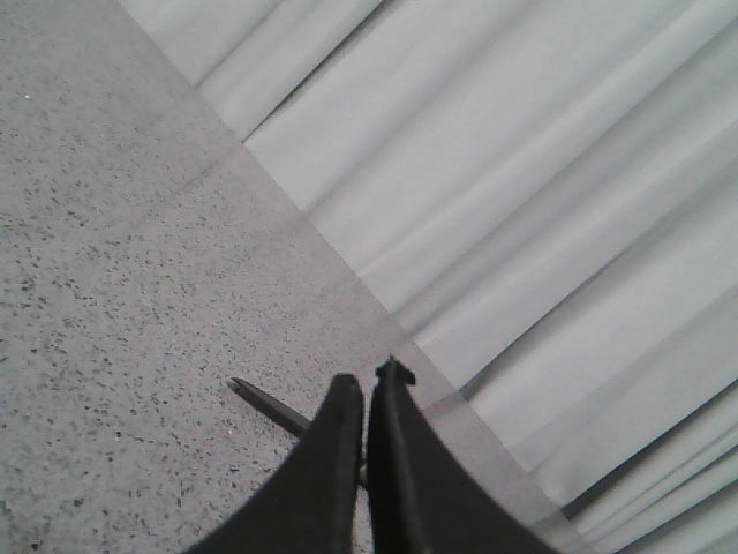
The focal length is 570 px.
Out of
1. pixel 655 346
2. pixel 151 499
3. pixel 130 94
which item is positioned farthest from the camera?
pixel 655 346

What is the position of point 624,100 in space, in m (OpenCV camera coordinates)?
(0.268, -0.161, 0.603)

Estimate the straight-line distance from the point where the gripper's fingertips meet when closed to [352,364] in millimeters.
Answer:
347

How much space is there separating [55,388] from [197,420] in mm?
67

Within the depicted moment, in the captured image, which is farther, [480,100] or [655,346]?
[655,346]

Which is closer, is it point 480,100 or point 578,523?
point 480,100

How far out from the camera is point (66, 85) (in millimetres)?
363

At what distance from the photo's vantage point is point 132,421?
21.8cm

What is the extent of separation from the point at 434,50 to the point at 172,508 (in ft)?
1.643

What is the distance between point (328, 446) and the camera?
0.276ft

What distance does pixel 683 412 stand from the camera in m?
0.754

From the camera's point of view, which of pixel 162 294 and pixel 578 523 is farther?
pixel 578 523

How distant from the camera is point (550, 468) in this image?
0.784m

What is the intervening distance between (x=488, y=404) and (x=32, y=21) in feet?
2.004

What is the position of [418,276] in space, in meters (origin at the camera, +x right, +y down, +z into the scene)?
(0.056, 0.026, 0.664)

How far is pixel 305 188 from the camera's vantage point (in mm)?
632

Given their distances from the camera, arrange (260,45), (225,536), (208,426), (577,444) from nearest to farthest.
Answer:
(225,536), (208,426), (260,45), (577,444)

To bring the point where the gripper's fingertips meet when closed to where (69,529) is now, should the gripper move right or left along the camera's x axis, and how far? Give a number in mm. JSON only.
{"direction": "left", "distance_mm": 88}

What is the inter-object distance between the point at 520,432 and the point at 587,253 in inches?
9.56

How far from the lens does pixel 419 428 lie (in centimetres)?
9.0

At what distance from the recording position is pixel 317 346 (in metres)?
0.421

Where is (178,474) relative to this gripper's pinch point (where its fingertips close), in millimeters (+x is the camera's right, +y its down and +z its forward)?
(-73, 52, 103)

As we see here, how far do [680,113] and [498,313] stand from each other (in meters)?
0.293

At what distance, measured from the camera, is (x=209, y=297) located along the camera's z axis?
335mm

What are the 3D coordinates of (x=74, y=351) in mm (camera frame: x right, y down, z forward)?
(-112, 37, 217)

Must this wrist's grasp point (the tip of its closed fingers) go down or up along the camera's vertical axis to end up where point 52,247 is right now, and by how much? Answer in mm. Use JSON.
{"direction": "up", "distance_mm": 36}

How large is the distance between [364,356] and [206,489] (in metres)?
0.278
